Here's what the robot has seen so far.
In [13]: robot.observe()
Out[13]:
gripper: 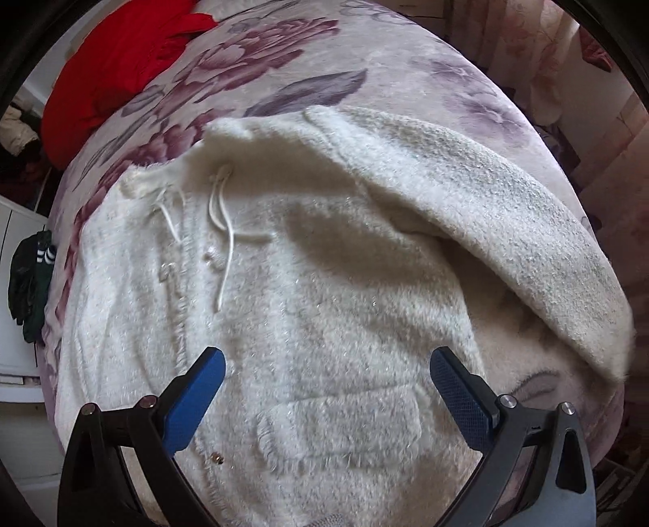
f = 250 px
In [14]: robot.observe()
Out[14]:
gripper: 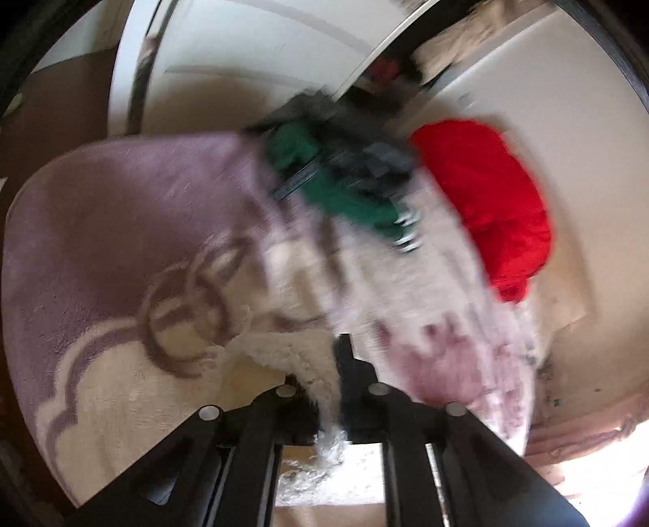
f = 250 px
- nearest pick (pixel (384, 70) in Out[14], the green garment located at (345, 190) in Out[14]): green garment located at (345, 190) in Out[14]
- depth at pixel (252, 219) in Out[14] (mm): 370
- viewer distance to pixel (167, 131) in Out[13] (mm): 387
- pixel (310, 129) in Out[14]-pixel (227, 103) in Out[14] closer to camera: pixel (310, 129) in Out[14]
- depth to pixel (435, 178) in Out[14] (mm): 964
